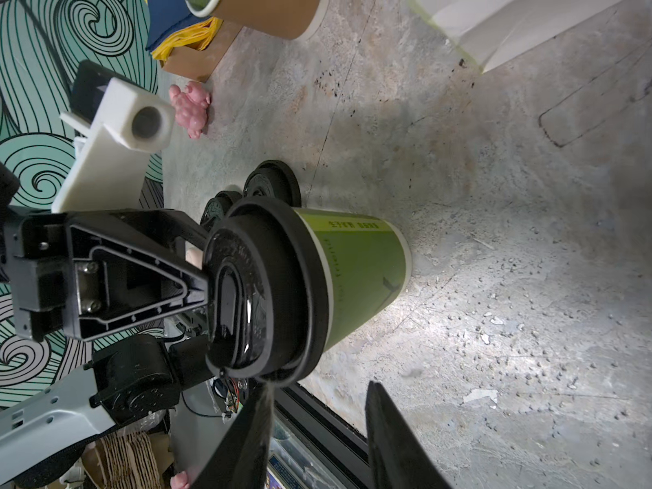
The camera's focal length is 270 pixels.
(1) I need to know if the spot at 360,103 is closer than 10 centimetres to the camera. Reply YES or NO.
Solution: NO
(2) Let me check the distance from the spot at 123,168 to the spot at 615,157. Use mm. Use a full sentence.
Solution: The straight-line distance between the spot at 123,168 and the spot at 615,157 is 264 millimetres.
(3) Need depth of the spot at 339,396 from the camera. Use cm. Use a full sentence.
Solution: The spot at 339,396 lies at roughly 26.0 centimetres from the camera.
